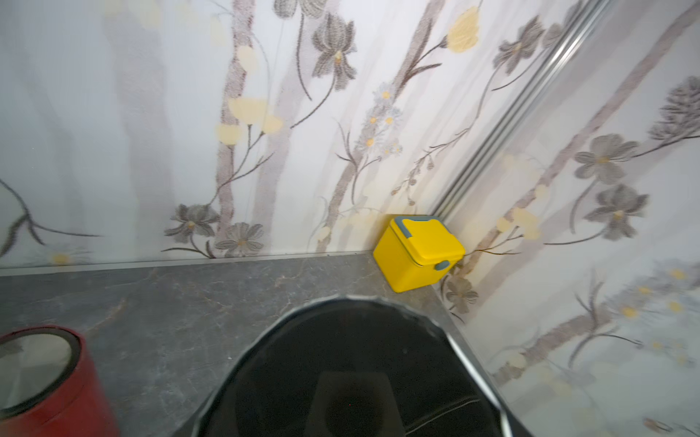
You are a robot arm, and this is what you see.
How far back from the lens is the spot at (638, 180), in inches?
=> 19.1in.
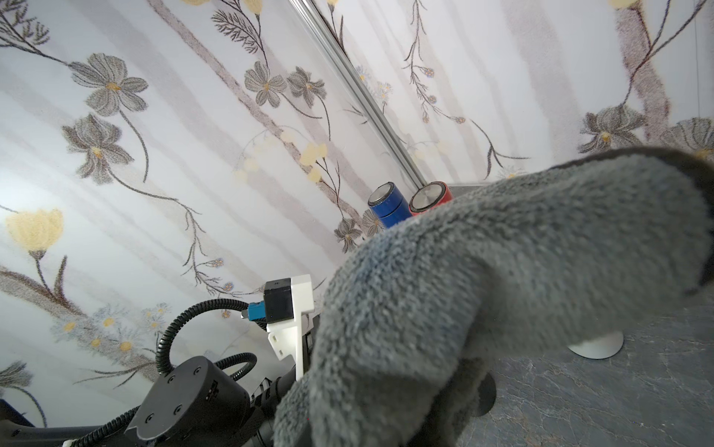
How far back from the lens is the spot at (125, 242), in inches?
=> 21.1in.
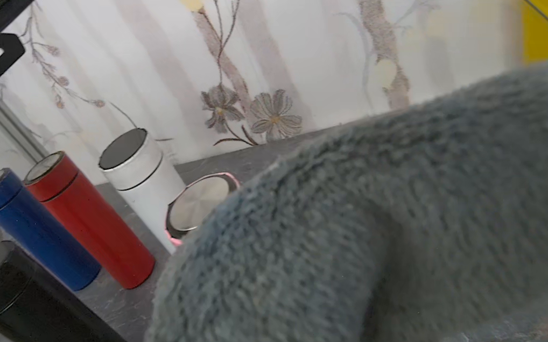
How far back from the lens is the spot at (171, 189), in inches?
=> 15.2in.
